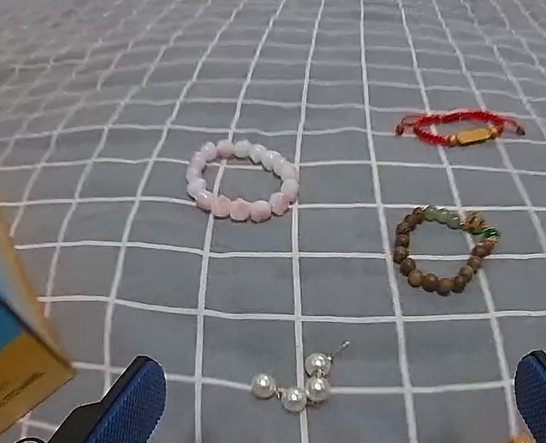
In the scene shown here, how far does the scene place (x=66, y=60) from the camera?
1.449 ft

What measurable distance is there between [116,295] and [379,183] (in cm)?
17.1

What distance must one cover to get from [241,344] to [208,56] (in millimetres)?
300

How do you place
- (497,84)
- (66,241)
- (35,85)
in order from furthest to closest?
1. (35,85)
2. (497,84)
3. (66,241)

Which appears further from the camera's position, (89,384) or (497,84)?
(497,84)

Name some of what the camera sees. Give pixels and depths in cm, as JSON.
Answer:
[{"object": "pearl earrings", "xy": [318, 389], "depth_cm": 18.4}, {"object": "checked bedspread", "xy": [342, 27], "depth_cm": 44.2}]

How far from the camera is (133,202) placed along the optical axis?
0.879 ft

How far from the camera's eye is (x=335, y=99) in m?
0.34

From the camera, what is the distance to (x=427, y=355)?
19.3cm

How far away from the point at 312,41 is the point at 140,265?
0.977 ft

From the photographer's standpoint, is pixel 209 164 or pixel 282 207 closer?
pixel 282 207

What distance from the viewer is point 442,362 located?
0.623 feet

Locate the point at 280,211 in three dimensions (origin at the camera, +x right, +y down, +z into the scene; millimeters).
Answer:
(4, -6, 254)

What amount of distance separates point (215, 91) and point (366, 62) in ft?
0.47

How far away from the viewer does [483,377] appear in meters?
0.18

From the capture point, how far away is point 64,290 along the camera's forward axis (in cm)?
23.1

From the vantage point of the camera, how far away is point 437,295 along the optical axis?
21.1 cm

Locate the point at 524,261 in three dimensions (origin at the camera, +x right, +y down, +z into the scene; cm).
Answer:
(14.4, 2.2, 22.0)
